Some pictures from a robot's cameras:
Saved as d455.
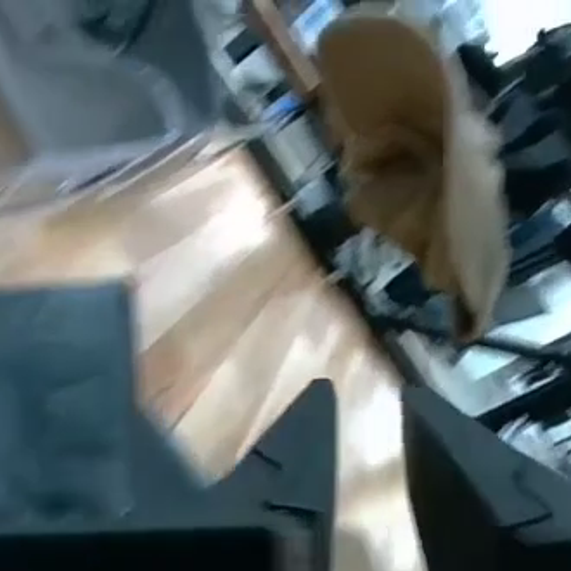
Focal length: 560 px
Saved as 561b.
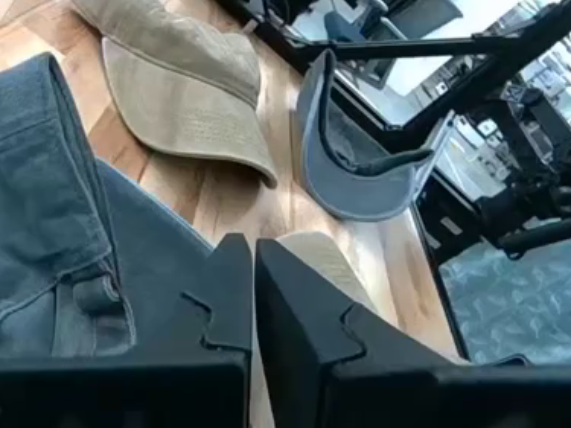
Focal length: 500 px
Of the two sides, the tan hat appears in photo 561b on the left.
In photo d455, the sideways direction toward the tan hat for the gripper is right.
